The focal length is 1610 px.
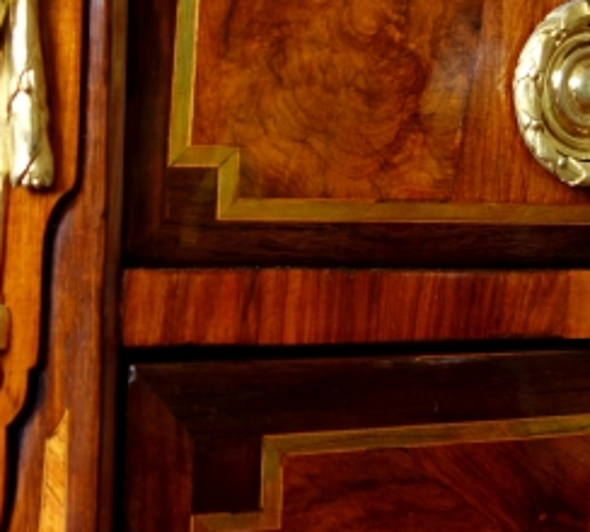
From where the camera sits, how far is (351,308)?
0.44 meters

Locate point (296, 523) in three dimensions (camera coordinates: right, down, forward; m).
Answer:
(0.00, 0.07, 0.43)

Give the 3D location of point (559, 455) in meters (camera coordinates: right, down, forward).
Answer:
(0.08, 0.06, 0.47)

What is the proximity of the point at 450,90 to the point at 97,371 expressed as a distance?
13cm

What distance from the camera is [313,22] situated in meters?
0.42

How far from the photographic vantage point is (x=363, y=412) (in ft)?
1.45

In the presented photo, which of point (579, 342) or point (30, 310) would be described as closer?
point (30, 310)

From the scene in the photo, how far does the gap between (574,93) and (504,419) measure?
10 centimetres

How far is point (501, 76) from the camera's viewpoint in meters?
0.46

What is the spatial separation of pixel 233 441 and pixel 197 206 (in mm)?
63

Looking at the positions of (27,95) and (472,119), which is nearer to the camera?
(27,95)

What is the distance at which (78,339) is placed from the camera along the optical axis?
1.29 ft

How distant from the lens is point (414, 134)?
17.4 inches

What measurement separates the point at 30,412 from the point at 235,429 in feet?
0.19

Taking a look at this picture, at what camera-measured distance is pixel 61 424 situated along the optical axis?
39 cm

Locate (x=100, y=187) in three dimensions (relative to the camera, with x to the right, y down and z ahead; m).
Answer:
(-0.05, -0.02, 0.39)

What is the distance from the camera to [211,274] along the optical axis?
416 mm

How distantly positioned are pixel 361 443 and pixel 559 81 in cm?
12

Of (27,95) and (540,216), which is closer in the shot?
(27,95)

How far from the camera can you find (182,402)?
41 centimetres
